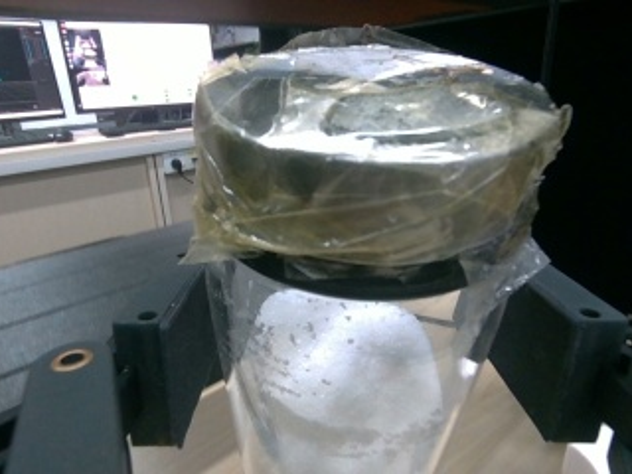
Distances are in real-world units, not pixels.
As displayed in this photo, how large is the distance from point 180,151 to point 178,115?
46.48 inches

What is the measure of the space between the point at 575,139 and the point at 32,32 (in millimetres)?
2127

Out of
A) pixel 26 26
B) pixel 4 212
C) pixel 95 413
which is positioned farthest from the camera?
pixel 26 26

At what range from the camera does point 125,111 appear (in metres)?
2.08

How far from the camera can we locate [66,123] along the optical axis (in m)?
1.97

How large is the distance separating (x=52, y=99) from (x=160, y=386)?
89.68 inches

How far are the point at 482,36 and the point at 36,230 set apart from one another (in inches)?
50.52

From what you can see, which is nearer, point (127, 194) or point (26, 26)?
point (127, 194)

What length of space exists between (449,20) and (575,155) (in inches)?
21.32

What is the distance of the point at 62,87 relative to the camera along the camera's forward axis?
6.358 ft

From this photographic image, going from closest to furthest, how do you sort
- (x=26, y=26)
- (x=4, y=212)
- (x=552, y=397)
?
1. (x=552, y=397)
2. (x=4, y=212)
3. (x=26, y=26)

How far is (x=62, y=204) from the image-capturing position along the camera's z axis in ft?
3.50

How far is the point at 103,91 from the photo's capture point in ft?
6.58

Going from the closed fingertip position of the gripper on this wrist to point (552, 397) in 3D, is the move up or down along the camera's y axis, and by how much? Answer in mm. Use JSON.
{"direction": "down", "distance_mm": 23}

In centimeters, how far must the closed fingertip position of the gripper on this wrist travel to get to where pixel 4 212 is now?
115.4

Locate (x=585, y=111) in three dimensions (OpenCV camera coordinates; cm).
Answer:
(64.7, -30.1, 102.5)

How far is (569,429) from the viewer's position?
0.255 ft

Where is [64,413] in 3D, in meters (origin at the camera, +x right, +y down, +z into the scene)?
(-0.034, 0.024, 0.057)

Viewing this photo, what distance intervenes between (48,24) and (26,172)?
1.28 m

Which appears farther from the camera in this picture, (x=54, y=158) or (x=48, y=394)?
(x=54, y=158)

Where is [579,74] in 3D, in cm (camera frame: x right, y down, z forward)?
(63.1, -39.0, 102.2)

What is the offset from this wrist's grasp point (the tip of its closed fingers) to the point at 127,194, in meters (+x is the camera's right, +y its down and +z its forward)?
(-0.526, -0.123, 1.051)

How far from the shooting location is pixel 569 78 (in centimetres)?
104.3

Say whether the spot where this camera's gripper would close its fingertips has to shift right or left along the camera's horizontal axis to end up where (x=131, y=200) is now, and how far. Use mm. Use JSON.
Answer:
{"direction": "left", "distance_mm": 519}

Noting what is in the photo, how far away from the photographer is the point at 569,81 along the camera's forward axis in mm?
1044

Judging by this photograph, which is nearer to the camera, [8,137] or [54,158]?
[54,158]

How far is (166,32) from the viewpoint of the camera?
2.14 meters
